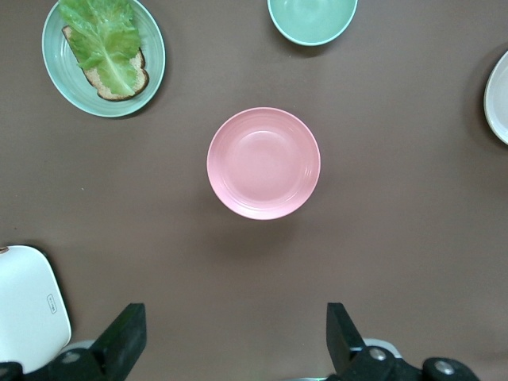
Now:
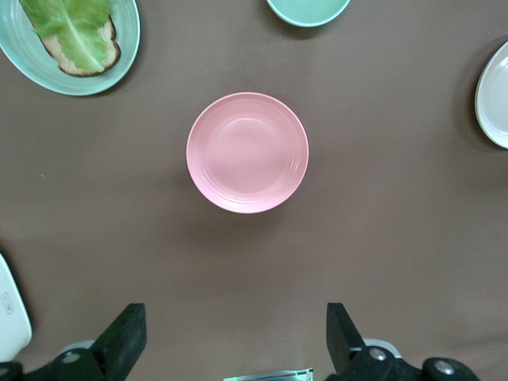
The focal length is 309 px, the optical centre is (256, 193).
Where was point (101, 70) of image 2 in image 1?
[133, 94]
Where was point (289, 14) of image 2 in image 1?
[296, 36]
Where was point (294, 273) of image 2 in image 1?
[311, 278]
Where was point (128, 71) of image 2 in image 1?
[155, 94]
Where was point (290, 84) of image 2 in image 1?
[300, 98]
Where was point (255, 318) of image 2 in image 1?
[276, 323]
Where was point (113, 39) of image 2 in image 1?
[142, 67]
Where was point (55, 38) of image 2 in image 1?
[95, 70]
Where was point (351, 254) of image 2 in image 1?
[368, 259]
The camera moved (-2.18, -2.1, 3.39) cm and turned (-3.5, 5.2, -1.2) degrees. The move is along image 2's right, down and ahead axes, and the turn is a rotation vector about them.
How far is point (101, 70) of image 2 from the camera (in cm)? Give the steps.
In image 1: (133, 94)
Lens distortion: small
Corrected for the turn = (133, 94) rotated by (3.5, -5.2, 1.2) degrees = (98, 65)
Disparity in y = 65 - 70 = -5 px, too small to triangulate
Depth by eye ≈ 44.2 cm
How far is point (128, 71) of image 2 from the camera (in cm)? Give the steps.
In image 1: (155, 94)
Lens distortion: small
Corrected for the turn = (155, 94) rotated by (3.5, -5.2, 1.2) degrees = (123, 66)
Disparity in x = 123 - 128 = -5 px, too small to triangulate
Depth by eye ≈ 47.1 cm
